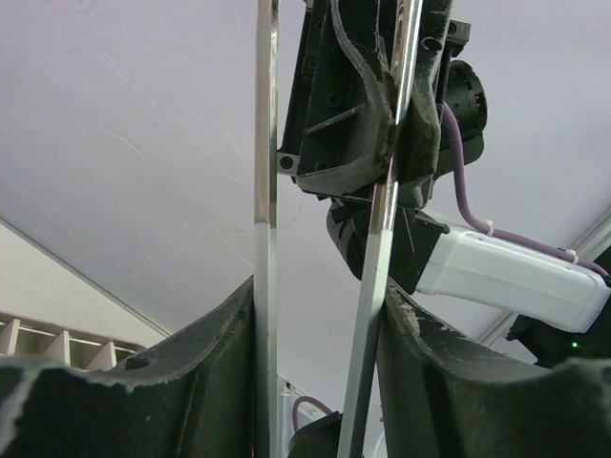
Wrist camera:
How far does the surface at (x=458, y=368) lie from the point of view of this shot?
Answer:
6.7 cm
The surface at (x=514, y=214) — depth?
Answer:
66.0 cm
Please determine whether the surface at (x=97, y=270) is closer to the camera than the surface at (x=239, y=356). Return a boolean.
Answer:
False
